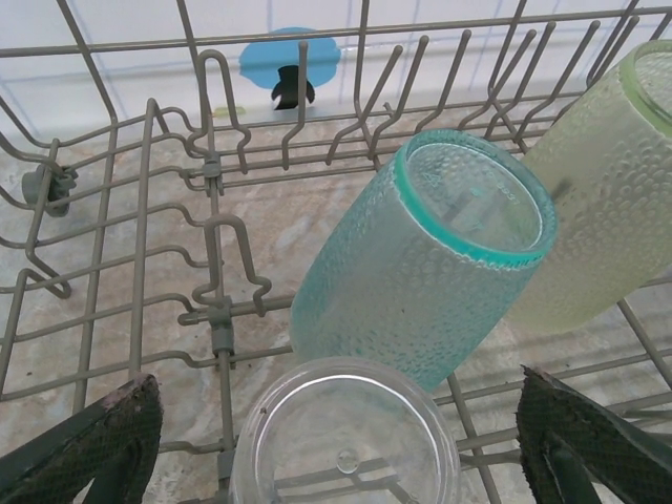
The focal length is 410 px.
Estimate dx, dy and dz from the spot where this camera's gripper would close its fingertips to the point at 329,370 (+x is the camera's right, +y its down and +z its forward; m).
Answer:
(-0.003, 0.000, 0.022)

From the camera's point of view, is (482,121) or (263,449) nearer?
(263,449)

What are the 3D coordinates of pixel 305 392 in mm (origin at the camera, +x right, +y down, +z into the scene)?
(-8, 38, 112)

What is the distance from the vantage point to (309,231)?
0.293 m

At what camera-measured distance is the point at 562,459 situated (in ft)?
0.269

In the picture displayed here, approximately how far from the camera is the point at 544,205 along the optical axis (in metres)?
0.128

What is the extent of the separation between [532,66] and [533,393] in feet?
0.747

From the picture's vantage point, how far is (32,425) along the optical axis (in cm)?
21.3

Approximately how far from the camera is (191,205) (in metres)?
0.295

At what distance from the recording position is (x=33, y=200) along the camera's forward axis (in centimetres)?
26.3

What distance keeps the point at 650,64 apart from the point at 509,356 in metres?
0.164

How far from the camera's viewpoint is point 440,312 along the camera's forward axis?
123 millimetres

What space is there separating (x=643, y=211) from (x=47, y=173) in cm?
31.4

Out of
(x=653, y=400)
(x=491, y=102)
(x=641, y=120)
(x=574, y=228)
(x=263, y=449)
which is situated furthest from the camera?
(x=491, y=102)

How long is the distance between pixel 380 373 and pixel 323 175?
22.8 cm

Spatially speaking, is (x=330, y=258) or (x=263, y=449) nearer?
(x=263, y=449)

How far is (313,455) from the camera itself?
0.334ft

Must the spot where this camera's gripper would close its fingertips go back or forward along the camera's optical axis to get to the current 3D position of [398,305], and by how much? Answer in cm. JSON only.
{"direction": "forward", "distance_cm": 3.1}

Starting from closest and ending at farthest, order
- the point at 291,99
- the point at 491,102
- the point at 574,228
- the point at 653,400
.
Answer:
1. the point at 574,228
2. the point at 653,400
3. the point at 491,102
4. the point at 291,99

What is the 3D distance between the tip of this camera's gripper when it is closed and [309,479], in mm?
23

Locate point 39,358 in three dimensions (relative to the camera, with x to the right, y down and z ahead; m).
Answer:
(-0.170, 0.060, 0.233)

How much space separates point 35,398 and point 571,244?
0.901 ft

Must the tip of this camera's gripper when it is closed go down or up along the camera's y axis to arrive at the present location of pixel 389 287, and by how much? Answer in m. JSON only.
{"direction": "up", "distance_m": 0.023}

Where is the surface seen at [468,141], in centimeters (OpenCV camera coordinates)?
(4.5, -3.8, 13.8)

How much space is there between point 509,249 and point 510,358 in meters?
0.156

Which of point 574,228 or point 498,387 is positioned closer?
point 574,228

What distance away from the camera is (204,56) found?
0.196 m
